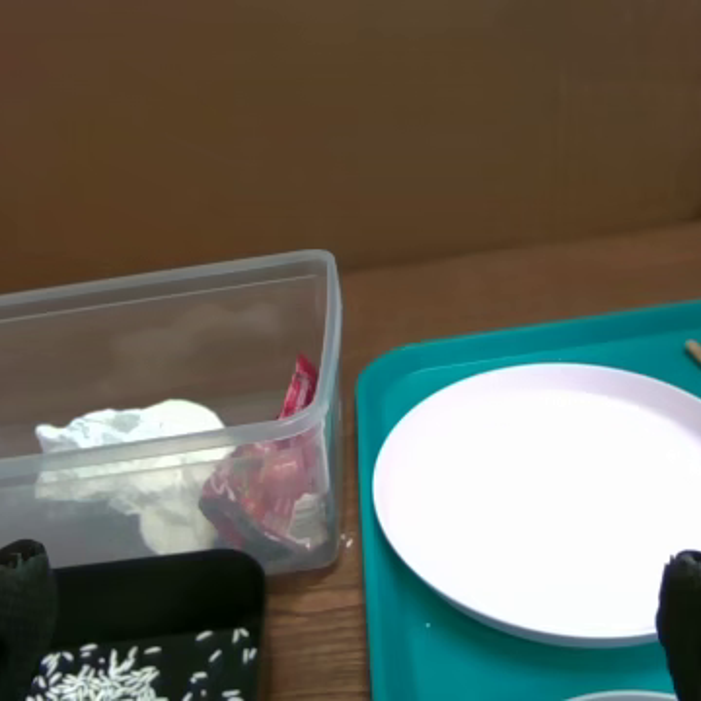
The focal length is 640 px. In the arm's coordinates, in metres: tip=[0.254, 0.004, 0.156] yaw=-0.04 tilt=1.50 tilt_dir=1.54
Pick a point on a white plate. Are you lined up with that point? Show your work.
White plate: pixel (563, 470)
Going straight down, the gripper lands: below the picture
Gap right in the picture: about 0.086 m
Gap up in the picture: about 0.191 m
Picture right, in the arm's axes = (cos(yaw), sin(yaw)) = (cos(-0.04), sin(-0.04)) = (0.999, -0.040)
Picture up, in the arm's axes = (-sin(yaw), cos(yaw)) = (0.040, 0.999)
Move = gap right * picture right + gap up * picture up = 0.086 * (0.999, -0.040) + 0.191 * (0.040, 0.999) = (0.094, 0.187) m
Target = tip + move = (0.254, 0.004) + (0.094, 0.187) = (0.348, 0.191) m
Distance to move = sqrt(0.094^2 + 0.187^2) = 0.209 m
Lined up (within 0.02 m)? 0.209 >= 0.02, so no
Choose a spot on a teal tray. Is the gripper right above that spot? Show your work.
Teal tray: pixel (442, 659)
Going straight down, the gripper lands: below the picture
Gap right in the picture: about 0.012 m
Gap up in the picture: about 0.095 m
Picture right, in the arm's axes = (cos(yaw), sin(yaw)) = (cos(-0.04), sin(-0.04)) = (0.999, -0.040)
Picture up, in the arm's axes = (-sin(yaw), cos(yaw)) = (0.040, 0.999)
Move = gap right * picture right + gap up * picture up = 0.012 * (0.999, -0.040) + 0.095 * (0.040, 0.999) = (0.016, 0.094) m
Target = tip + move = (0.254, 0.004) + (0.016, 0.094) = (0.270, 0.098) m
Distance to move = sqrt(0.016^2 + 0.094^2) = 0.095 m
Lined up (within 0.02 m)? 0.095 >= 0.02, so no
